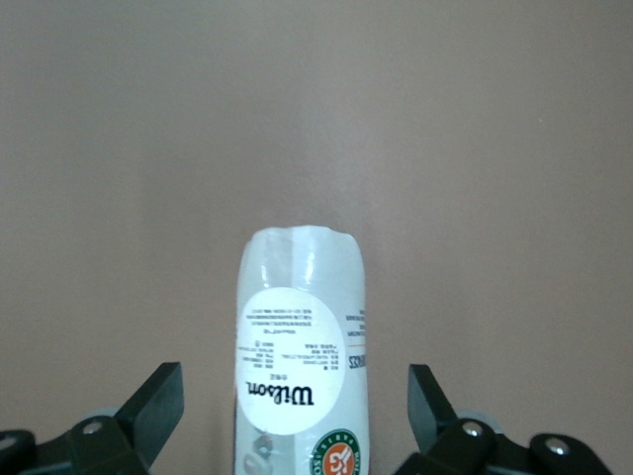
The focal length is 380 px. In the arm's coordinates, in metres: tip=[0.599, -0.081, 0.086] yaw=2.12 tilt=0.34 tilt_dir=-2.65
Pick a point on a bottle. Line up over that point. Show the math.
Bottle: pixel (302, 421)
Where the gripper would land: (297, 381)
Offset right in the image ≈ 0.002 m
Offset up in the image ≈ -0.019 m
Image right, in the arm's axes = (cos(yaw), sin(yaw)) = (cos(2.12), sin(2.12)) = (-0.522, 0.853)
Image up, in the arm's axes = (-sin(yaw), cos(yaw)) = (-0.853, -0.522)
Move = offset right · image right + offset up · image up = 0.002 · (-0.522, 0.853) + (-0.019) · (-0.853, -0.522) = (0.015, 0.012) m
Goal = tip + move = (0.599, -0.081) + (0.015, 0.012) = (0.614, -0.069) m
Length of the move = √(0.015² + 0.012²) = 0.019 m
Lined up to begin with (within 0.02 m)? 0.019 < 0.02, so yes
